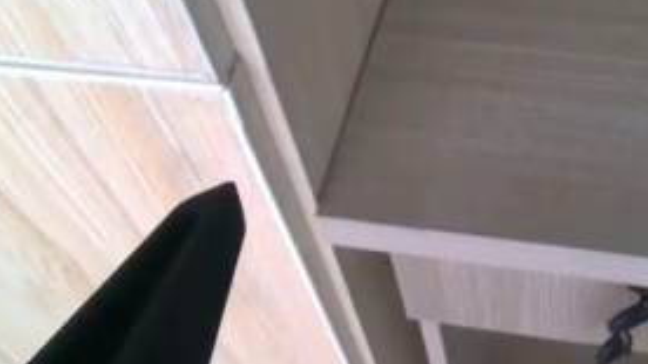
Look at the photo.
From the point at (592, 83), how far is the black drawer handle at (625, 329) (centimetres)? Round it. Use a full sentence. The distance of the point at (592, 83) from the black drawer handle at (625, 329) is about 13 cm.
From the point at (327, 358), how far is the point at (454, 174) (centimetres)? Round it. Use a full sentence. The distance of the point at (327, 358) from the point at (454, 174) is about 17 cm.
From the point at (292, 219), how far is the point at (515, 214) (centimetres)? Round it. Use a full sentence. The distance of the point at (292, 219) from the point at (515, 214) is about 10 cm.
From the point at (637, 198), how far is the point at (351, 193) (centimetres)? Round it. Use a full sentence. The distance of the point at (637, 198) from the point at (351, 193) is about 14 cm.
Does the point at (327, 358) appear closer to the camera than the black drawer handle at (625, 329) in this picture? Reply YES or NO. NO
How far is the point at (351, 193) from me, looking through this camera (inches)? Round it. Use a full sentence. The distance between the lens and the point at (351, 193) is 15 in.
